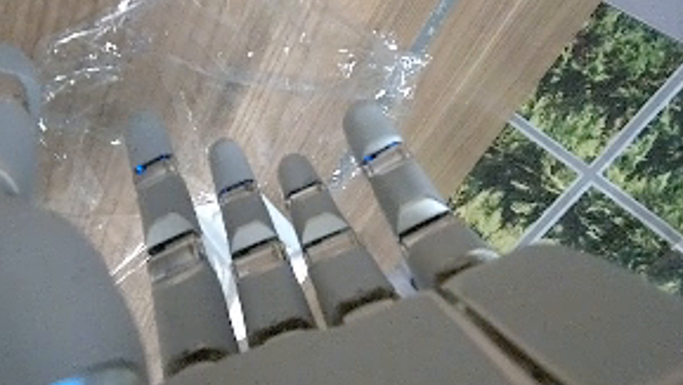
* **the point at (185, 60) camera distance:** 20.3 cm.
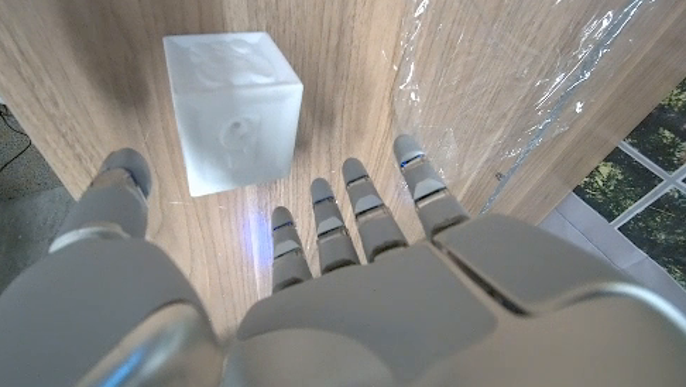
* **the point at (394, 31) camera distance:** 20.8 cm.
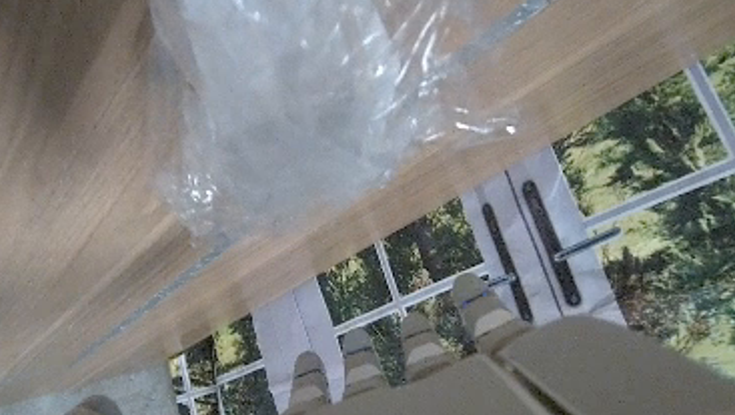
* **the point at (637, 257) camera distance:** 44.8 cm.
